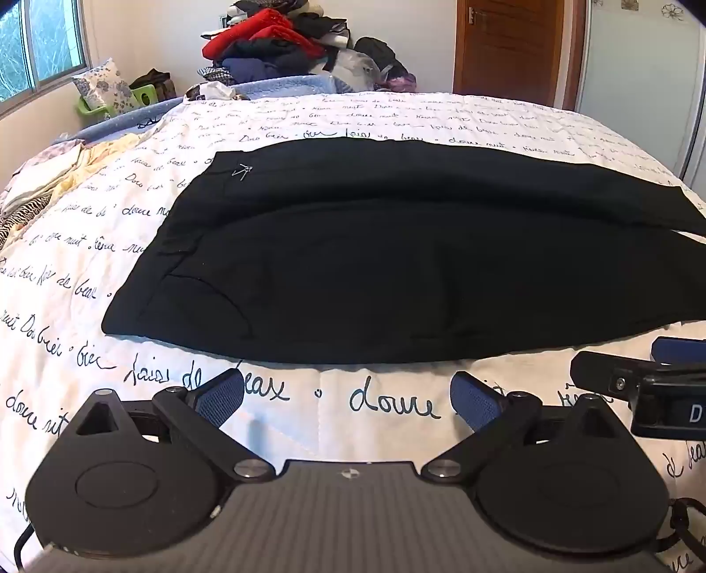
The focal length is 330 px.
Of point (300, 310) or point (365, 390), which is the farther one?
point (300, 310)

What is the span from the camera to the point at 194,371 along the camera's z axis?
0.183 metres

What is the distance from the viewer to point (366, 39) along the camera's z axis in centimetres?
184.5

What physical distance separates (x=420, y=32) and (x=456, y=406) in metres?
2.690

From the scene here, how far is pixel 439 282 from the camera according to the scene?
0.219 m

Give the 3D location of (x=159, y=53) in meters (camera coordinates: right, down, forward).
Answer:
(-1.641, -2.122, 1.874)

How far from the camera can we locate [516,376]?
168 millimetres

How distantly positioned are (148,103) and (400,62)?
1.954 metres

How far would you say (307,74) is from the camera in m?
1.606

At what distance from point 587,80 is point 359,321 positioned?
1745 millimetres

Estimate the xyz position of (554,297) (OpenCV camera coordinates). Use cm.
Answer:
(14.8, -0.2, 20.6)

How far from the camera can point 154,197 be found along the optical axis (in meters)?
0.350

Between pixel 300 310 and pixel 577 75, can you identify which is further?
pixel 577 75

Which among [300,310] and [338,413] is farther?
[300,310]

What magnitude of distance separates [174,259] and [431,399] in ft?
0.758

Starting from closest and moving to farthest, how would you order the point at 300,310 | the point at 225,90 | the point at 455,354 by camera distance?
the point at 455,354 → the point at 300,310 → the point at 225,90

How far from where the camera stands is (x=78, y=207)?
0.348m

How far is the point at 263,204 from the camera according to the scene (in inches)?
12.04

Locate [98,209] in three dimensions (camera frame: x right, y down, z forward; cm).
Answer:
(-35.3, -12.7, 35.0)

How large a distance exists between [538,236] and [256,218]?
25.9 cm

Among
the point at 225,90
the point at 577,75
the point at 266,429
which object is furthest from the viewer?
the point at 577,75

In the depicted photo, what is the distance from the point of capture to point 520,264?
0.231 metres

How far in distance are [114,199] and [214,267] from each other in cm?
27.1
